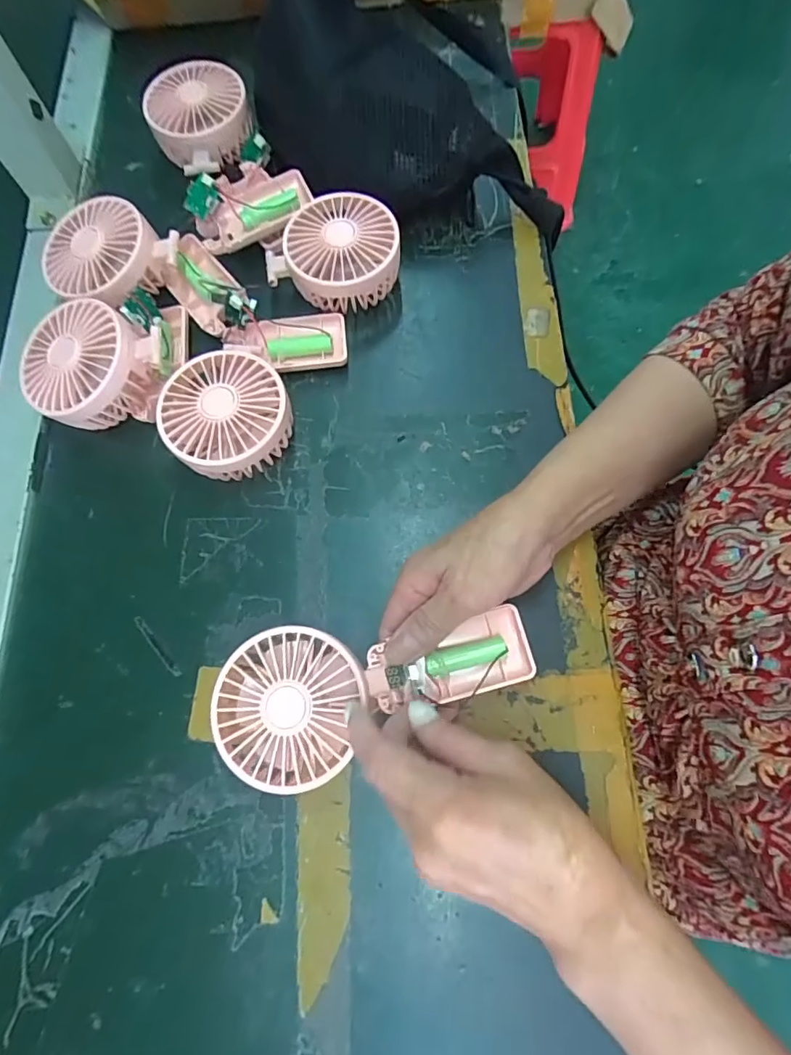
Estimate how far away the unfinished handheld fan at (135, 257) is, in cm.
39.2
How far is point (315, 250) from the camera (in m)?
0.374
